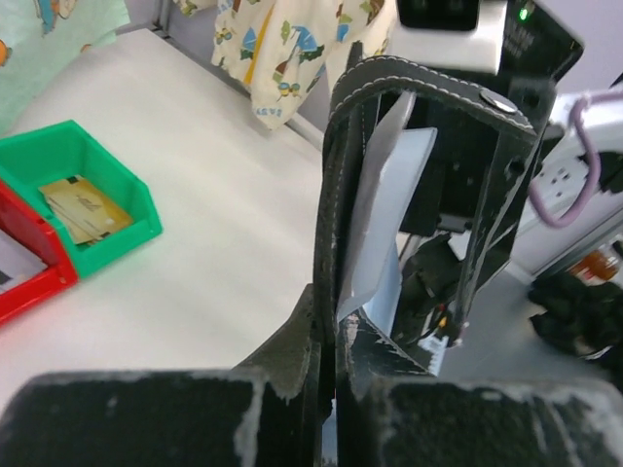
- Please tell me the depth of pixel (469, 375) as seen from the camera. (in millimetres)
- 655 millimetres
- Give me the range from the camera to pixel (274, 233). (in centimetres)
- 68.0 centimetres
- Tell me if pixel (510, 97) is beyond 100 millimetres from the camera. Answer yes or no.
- Yes
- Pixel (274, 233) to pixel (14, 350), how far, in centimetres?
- 36.1 centimetres
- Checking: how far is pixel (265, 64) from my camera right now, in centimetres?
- 73.5 centimetres
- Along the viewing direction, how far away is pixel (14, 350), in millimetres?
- 442 millimetres
